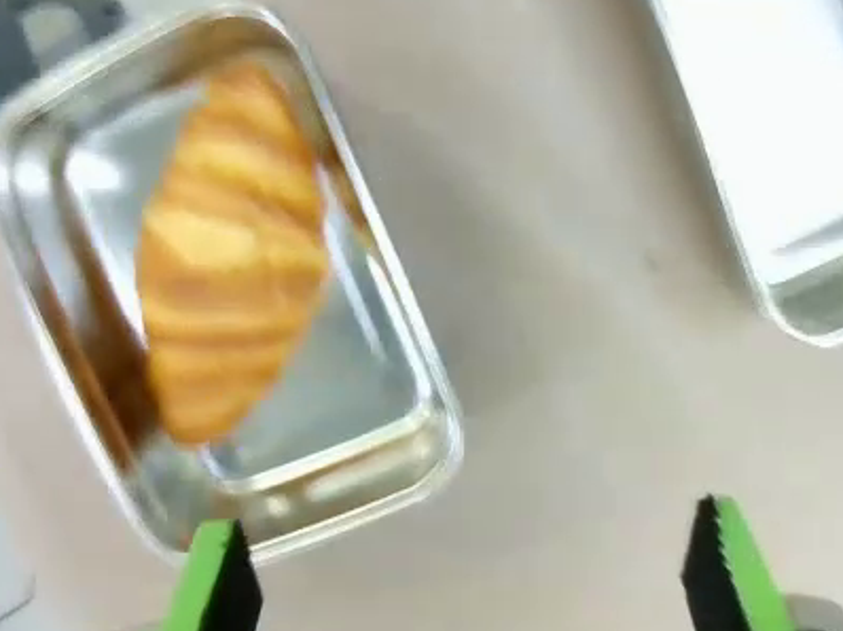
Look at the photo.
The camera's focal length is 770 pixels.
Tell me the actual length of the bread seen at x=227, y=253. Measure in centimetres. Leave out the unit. 13.9
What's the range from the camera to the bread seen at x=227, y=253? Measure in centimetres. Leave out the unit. 25.5
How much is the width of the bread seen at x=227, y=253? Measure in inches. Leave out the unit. 2.7
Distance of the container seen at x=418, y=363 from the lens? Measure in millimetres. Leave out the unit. 308
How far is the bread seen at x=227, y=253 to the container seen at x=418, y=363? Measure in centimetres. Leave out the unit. 9.2
